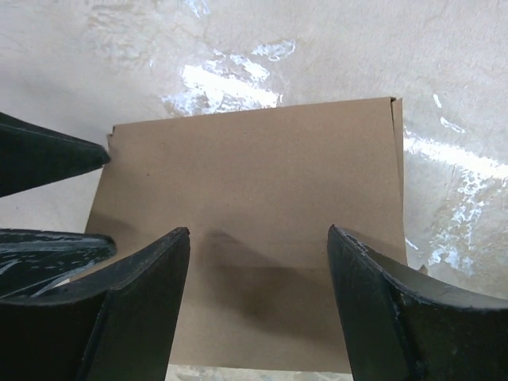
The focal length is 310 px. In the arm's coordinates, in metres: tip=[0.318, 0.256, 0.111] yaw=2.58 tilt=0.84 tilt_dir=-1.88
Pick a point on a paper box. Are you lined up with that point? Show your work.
Paper box: at (258, 182)
Where the gripper would land if lowered vertically: (263, 229)
Offset right in the image ≈ -0.005 m
Offset up in the image ≈ 0.024 m
Image right, in the arm's axes = (cos(yaw), sin(yaw)) = (cos(2.58), sin(2.58)) = (-0.846, 0.533)
Image up, in the arm's axes = (-sin(yaw), cos(yaw)) = (-0.533, -0.846)
Move = offset right * image right + offset up * image up = -0.005 * (-0.846, 0.533) + 0.024 * (-0.533, -0.846) = (-0.009, -0.023) m
New position = tip + move = (0.318, 0.256) + (-0.009, -0.023) = (0.309, 0.233) m
Distance to move = sqrt((-0.009)^2 + (-0.023)^2) = 0.025 m
Lined up (within 0.02 m)? 0.025 >= 0.02, so no
